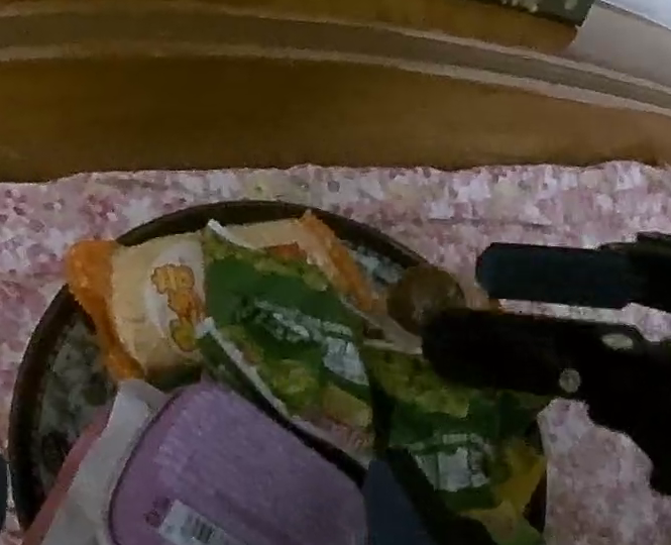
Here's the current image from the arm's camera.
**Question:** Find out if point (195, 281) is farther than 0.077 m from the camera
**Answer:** Yes

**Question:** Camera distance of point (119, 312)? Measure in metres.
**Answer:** Around 0.165 m.

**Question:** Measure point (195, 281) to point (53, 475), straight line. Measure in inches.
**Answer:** Somewhere around 2.7 in.

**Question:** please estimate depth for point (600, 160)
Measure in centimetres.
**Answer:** 32.1 cm or so.

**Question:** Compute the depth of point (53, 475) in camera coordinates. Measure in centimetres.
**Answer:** Depth: 14.4 cm.

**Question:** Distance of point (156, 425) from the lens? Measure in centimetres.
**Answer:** Roughly 11.6 cm.

